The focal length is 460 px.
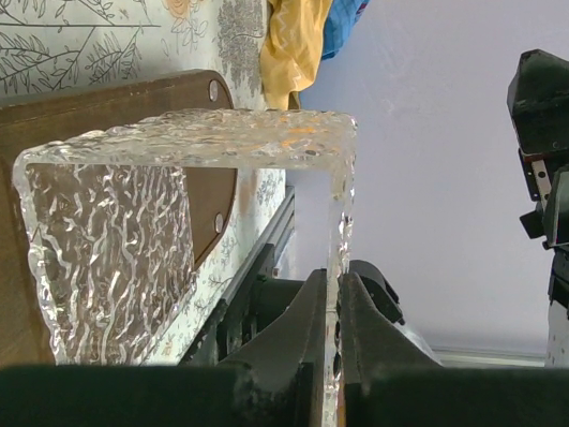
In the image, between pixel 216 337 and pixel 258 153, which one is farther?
pixel 216 337

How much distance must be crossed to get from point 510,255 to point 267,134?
0.711 metres

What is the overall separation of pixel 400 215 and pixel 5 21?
2.175 ft

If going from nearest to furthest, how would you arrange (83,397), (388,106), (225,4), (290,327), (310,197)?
(83,397)
(290,327)
(225,4)
(388,106)
(310,197)

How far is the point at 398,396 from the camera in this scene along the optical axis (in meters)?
0.037

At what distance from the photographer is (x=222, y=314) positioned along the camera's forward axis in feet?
1.315

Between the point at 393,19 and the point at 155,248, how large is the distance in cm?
59.4

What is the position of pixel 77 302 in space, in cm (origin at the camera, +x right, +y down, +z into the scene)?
(-6.1, 2.7, 14.6)

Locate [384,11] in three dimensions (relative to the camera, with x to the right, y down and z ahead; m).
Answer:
(0.147, -0.295, 0.663)

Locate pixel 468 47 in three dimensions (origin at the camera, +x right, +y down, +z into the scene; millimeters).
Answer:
(275, -247, 659)

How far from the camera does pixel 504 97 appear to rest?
671 millimetres

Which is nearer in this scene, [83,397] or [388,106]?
[83,397]

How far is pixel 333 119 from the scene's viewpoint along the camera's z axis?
185 millimetres

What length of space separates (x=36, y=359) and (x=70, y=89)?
0.262ft

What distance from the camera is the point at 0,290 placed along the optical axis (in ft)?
0.399

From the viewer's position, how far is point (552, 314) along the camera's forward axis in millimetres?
441

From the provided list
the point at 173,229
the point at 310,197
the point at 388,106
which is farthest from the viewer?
the point at 310,197

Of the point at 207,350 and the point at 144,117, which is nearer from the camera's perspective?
the point at 144,117

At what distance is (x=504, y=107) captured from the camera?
2.216ft

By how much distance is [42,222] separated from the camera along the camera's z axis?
0.128 m

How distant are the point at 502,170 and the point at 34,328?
2.337ft

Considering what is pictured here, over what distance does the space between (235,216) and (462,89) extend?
44.5 cm

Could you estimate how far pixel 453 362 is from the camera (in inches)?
30.33
